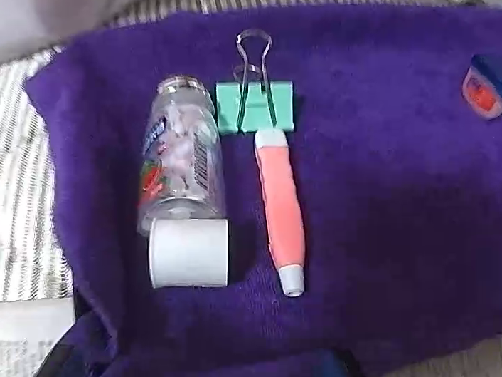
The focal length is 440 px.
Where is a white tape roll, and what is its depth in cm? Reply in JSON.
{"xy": [188, 251], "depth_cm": 17.0}
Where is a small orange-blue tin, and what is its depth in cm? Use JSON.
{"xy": [485, 89], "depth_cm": 21.9}
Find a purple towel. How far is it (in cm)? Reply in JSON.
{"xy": [388, 201], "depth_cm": 20.8}
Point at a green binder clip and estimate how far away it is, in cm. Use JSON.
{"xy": [256, 101], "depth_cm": 22.2}
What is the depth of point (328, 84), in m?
0.248
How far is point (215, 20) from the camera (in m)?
0.235
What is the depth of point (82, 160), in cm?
19.3
